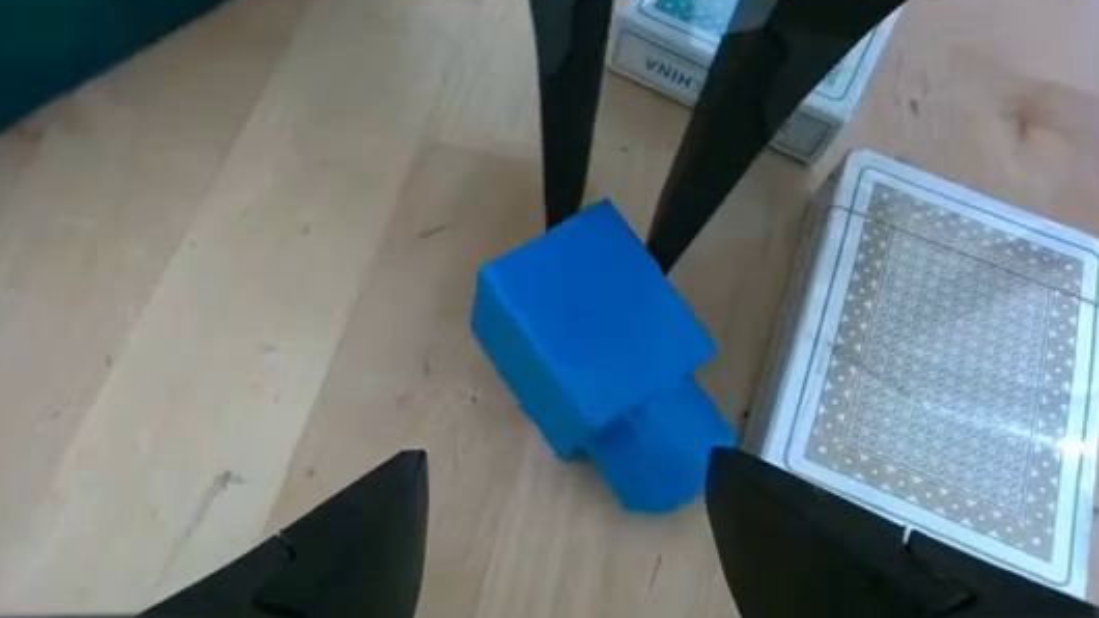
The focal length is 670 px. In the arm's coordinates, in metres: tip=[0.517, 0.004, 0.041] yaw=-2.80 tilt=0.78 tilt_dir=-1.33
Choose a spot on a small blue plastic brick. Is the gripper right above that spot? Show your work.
Small blue plastic brick: pixel (594, 339)
Going straight down, the gripper lands at: (533, 516)
Gap right in the image ≈ 0.008 m
Gap up in the image ≈ 0.026 m
Image right, in the arm's axes = (cos(yaw), sin(yaw)) = (cos(-2.80), sin(-2.80)) = (-0.942, -0.335)
Image up, in the arm's axes = (-sin(yaw), cos(yaw)) = (0.335, -0.942)
Move = gap right × image right + gap up × image up = 0.008 × (-0.942, -0.335) + 0.026 × (0.335, -0.942) = (0.001, -0.027) m
Target = tip + move = (0.517, 0.004) + (0.001, -0.027) = (0.518, -0.023) m
Distance to move = √(0.001² + (-0.027)²) = 0.027 m
Lined up (within 0.02 m)? 0.027 ≥ 0.02, so no
